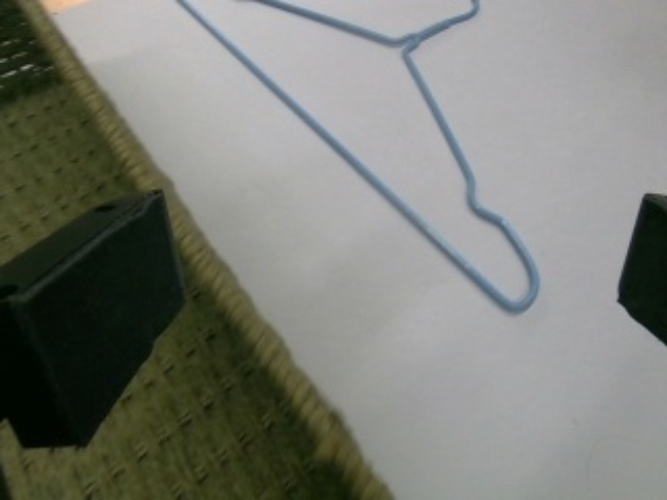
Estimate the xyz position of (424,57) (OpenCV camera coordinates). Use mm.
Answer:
(70, -147, 339)

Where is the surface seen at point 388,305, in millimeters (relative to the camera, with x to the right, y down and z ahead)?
(30, 30, 242)

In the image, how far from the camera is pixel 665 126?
0.304m

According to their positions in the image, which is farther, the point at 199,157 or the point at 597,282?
the point at 199,157

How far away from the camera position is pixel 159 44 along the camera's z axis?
0.348 m

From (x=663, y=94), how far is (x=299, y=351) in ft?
1.077

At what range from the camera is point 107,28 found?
0.358 m

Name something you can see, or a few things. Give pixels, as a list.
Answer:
- hanger (407, 42)

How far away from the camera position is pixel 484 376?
22.3 centimetres

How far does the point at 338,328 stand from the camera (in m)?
0.237

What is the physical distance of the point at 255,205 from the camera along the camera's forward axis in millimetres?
276

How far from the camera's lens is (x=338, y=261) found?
25.6 cm

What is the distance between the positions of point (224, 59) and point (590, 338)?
12.12 inches

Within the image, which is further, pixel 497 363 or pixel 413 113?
pixel 413 113

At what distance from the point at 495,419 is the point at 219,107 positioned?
0.849ft

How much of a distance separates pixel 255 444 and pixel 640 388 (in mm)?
194

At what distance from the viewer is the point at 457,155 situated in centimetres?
29.0
